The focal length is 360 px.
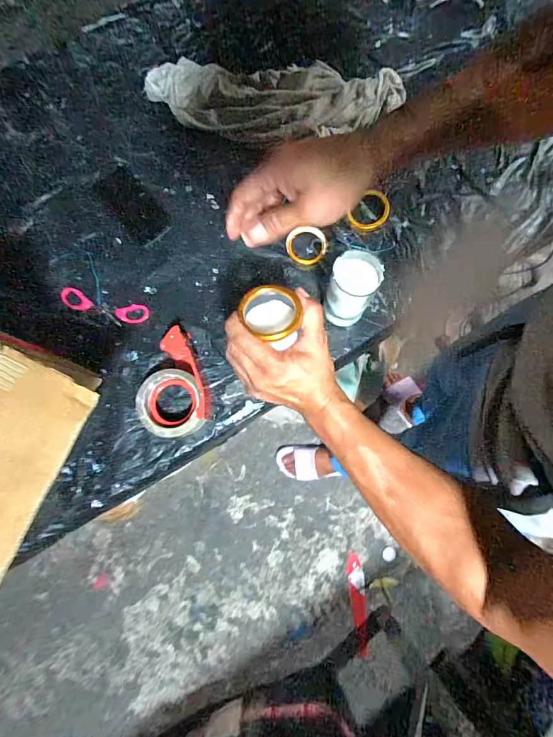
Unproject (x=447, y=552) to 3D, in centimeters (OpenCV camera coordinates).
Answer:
(14.7, 15.9, 31.3)

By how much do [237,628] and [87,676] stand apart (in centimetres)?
47.9

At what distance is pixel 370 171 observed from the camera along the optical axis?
308 mm

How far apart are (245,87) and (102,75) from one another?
28.7cm

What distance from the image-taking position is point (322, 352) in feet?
1.275

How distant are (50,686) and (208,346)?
128.5cm

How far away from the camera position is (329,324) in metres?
0.600

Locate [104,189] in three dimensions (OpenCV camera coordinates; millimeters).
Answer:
(-310, -323, 653)

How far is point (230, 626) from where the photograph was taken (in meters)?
1.120

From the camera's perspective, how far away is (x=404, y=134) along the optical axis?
0.638 metres

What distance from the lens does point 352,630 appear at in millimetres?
1152

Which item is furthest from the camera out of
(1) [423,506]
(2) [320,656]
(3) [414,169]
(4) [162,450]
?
(2) [320,656]

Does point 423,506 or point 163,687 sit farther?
point 163,687

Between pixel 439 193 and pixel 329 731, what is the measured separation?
4.285 ft

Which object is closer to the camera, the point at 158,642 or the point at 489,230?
the point at 489,230

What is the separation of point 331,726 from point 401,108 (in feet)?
4.706

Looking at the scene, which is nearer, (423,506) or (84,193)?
(423,506)

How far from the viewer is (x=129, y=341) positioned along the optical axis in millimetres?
594

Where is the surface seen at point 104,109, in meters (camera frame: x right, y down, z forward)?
(-0.319, -0.481, 0.674)

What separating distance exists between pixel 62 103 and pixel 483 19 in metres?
0.808

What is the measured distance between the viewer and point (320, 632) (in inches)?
44.94

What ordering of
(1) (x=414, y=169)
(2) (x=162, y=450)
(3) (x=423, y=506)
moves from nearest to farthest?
(3) (x=423, y=506), (2) (x=162, y=450), (1) (x=414, y=169)

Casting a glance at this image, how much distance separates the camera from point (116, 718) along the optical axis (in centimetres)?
108.2
